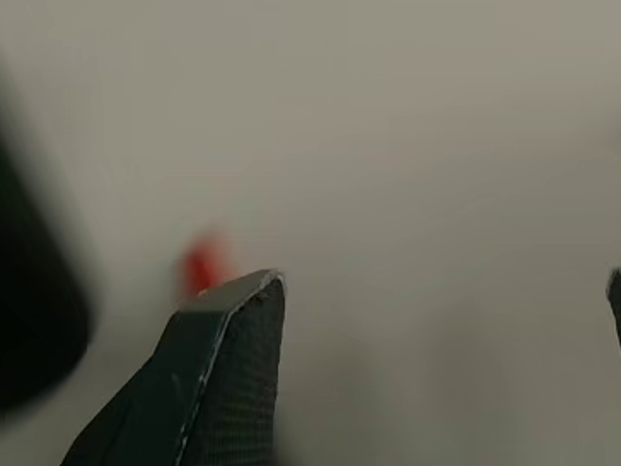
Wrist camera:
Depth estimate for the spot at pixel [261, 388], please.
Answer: 3.5 inches
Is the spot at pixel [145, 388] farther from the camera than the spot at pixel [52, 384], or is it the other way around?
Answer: The spot at pixel [52, 384]
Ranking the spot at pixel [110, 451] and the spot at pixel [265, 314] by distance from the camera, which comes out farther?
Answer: The spot at pixel [265, 314]
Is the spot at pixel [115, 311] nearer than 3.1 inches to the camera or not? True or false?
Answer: False
